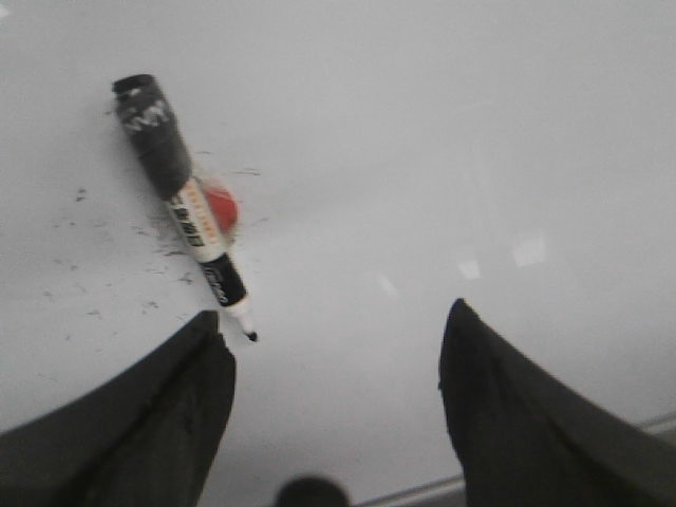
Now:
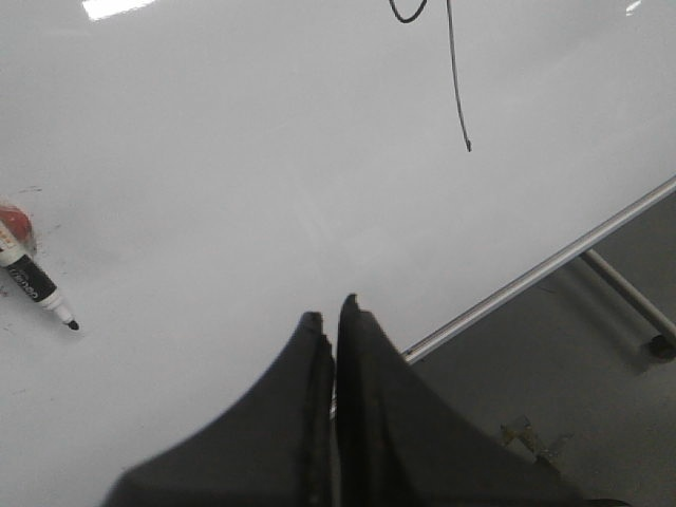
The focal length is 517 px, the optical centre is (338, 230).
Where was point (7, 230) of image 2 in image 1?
[213, 220]
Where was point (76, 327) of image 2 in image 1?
[255, 339]
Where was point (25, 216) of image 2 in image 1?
[234, 201]
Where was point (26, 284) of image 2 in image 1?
[218, 286]
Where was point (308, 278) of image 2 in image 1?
[522, 336]
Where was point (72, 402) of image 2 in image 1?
hidden
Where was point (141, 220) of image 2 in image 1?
[354, 230]
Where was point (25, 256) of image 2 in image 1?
[225, 254]
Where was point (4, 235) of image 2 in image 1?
[209, 226]
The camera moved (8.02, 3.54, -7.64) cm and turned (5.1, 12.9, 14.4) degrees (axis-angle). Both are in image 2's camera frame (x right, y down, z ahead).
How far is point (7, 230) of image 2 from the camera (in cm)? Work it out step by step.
Match in image 1: (213, 220)
Lens distortion: small
With the camera's turn undone = (213, 220) rotated by (-5.1, -12.9, -14.4) degrees = (88, 317)
Shift in y = 317 - 230 = 87 px
Pixels from centre = 317 - 230 = 87 px
Depth = (focal length · move down - pixels from centre · move ahead) / shift = (517 · 3.54 - 87 · (-7.64)) / 87 = (1830.18 - (-664.68)) / 87 = 2494.86 / 87 = 28.7 cm
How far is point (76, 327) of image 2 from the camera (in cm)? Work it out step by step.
Match in image 1: (255, 339)
Lens distortion: small
With the camera's turn undone = (255, 339) rotated by (-5.1, -12.9, -14.4) degrees = (166, 430)
Shift in y = 430 - 327 = 103 px
Pixels from centre = 430 - 230 = 200 px
Depth = (focal length · move down - pixels from centre · move ahead) / shift = (517 · 3.54 - 200 · (-7.64)) / 103 = (1830.18 - (-1528)) / 103 = 3358.18 / 103 = 32.6 cm
